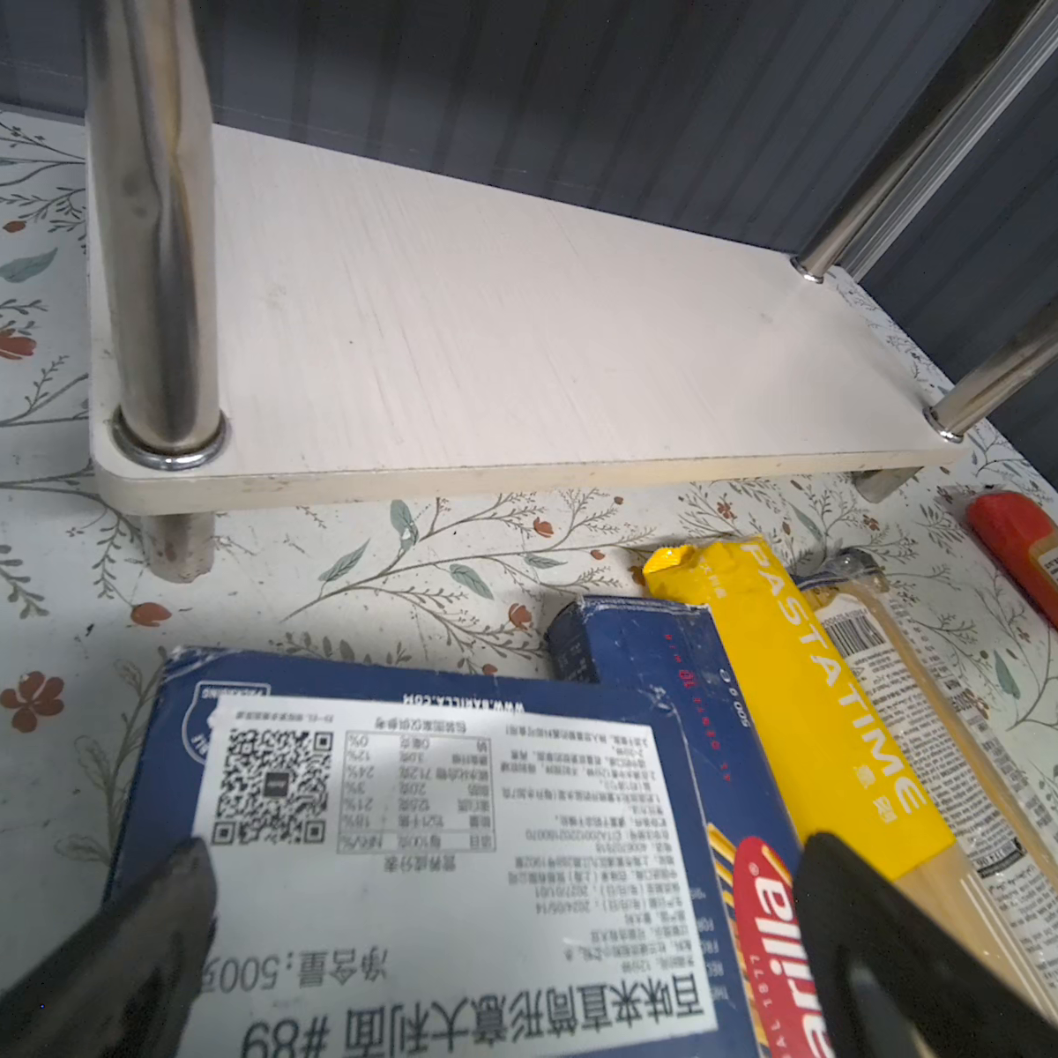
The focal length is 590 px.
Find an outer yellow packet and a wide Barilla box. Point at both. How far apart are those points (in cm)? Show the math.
Outer yellow packet: pixel (848, 780), depth ≈ 24.8 cm
Wide Barilla box: pixel (472, 890), depth ≈ 12.8 cm
Gap across the image ≈ 15.3 cm
Depth gap = 24.8 - 12.8 = 12.0 cm
Total distance = √(gap across the image² + depth gap²) = √(15.3² + 12.0²) = 19.4 cm
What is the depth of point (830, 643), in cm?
29.5
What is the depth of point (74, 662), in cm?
19.2
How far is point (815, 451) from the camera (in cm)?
31.7
